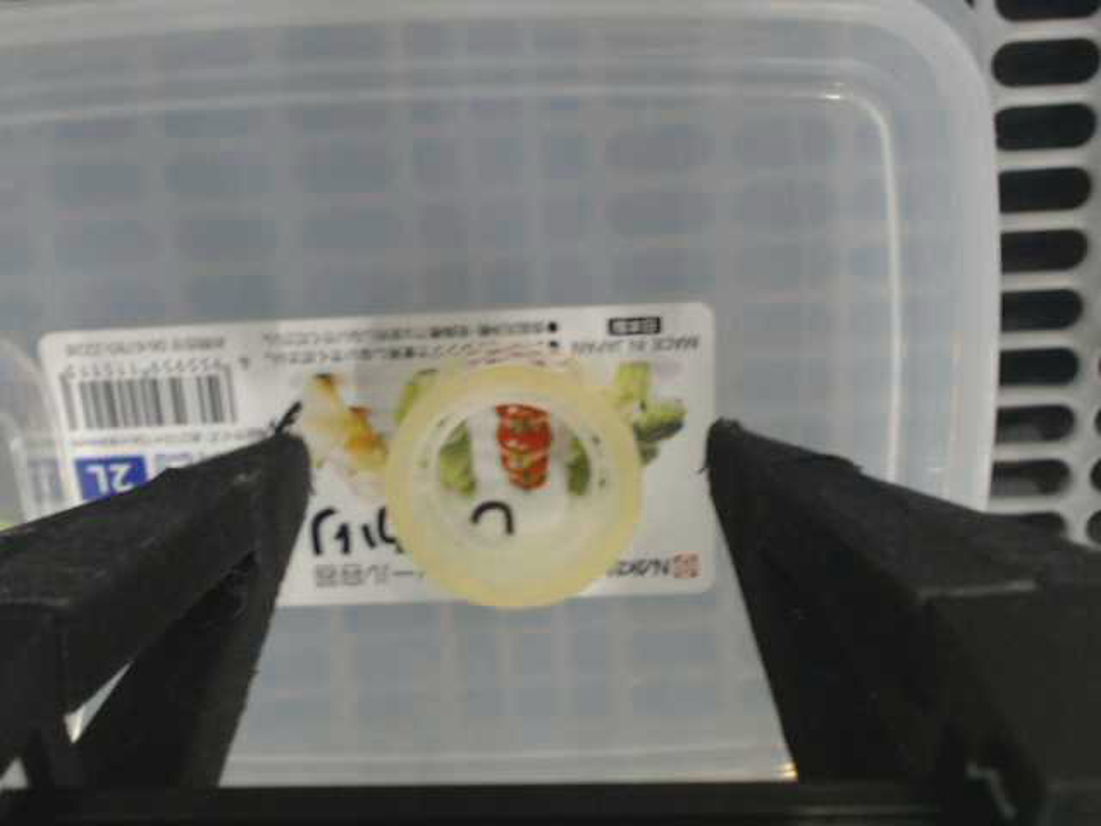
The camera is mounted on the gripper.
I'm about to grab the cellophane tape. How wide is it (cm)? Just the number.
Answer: 4.4
